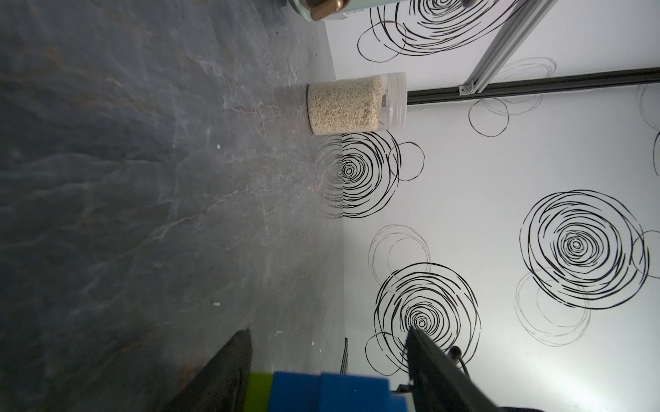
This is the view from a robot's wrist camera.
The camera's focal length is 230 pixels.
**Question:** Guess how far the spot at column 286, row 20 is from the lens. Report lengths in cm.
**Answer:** 22.0

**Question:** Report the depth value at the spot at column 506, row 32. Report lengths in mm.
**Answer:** 514

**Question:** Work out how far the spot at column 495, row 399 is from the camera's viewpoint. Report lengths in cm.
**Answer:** 65.5

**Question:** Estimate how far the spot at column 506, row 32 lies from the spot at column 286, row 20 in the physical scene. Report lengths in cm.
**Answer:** 56.5

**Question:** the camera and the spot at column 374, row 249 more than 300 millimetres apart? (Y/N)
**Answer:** Y

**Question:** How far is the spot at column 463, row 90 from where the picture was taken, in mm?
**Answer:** 707

